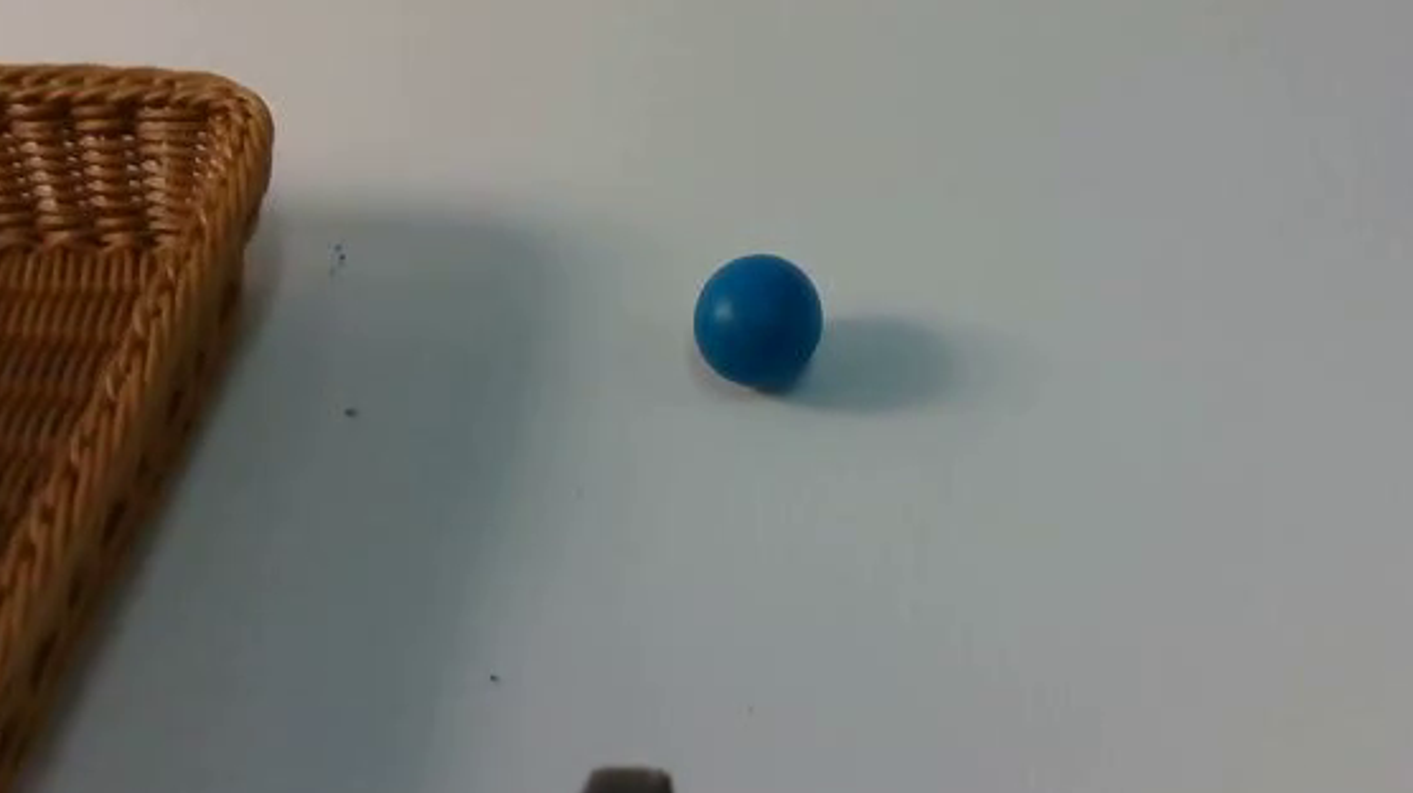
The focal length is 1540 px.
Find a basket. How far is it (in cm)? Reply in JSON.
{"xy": [74, 270], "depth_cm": 56.0}
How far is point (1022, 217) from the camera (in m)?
0.582
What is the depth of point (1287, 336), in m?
0.537
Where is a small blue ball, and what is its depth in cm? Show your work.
Position in the image: (758, 316)
Edges: (758, 255), (758, 390)
Apparent size = 390 - 255 = 135 px
Actual size ≈ 4.5 cm
Depth = focal length · actual size / apparent size = 1540 · 4.5 / 135 = 51.3 cm
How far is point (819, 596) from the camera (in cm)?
47.3
